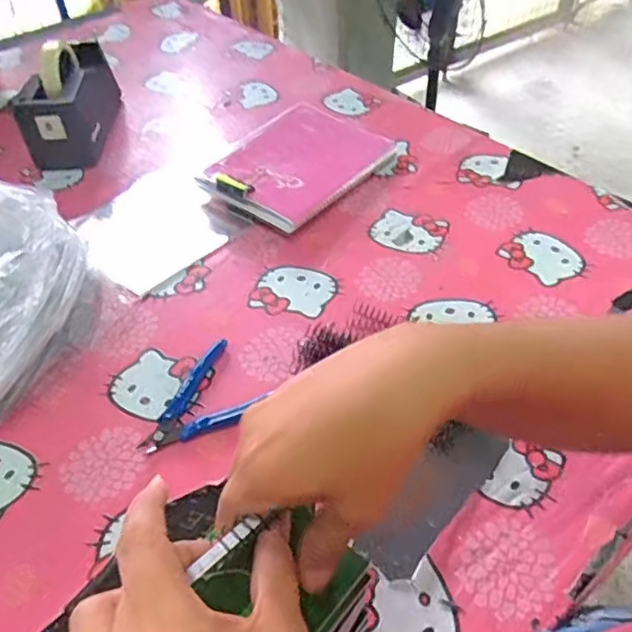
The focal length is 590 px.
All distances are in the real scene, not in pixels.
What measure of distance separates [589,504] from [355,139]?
0.527 metres

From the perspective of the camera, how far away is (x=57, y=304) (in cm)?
51.6

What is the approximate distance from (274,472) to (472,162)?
61.3cm

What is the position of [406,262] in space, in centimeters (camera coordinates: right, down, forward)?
(9.5, -5.6, 62.3)

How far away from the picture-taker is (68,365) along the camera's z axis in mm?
535

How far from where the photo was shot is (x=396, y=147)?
2.525 ft

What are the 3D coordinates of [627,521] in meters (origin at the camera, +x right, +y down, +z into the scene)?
(0.221, 0.146, 0.420)

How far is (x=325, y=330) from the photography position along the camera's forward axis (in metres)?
0.538

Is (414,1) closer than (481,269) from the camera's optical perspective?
No

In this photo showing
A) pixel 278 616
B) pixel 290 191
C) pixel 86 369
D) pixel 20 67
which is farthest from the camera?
pixel 20 67

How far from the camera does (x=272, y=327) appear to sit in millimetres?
566

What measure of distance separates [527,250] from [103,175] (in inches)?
20.83

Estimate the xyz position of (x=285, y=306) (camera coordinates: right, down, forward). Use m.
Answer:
(-0.030, -0.009, 0.585)

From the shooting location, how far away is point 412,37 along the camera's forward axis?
6.213 feet

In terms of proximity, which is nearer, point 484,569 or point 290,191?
point 484,569

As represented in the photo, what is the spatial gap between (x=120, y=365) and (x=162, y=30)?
0.816 metres

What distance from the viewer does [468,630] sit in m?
0.376

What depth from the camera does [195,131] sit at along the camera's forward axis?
83.2 centimetres

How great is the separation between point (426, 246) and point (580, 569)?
351 mm

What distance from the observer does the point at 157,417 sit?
500 mm

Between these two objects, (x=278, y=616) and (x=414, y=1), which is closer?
(x=278, y=616)

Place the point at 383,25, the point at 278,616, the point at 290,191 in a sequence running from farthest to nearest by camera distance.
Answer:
the point at 383,25 → the point at 290,191 → the point at 278,616

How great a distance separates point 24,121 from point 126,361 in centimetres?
37.4
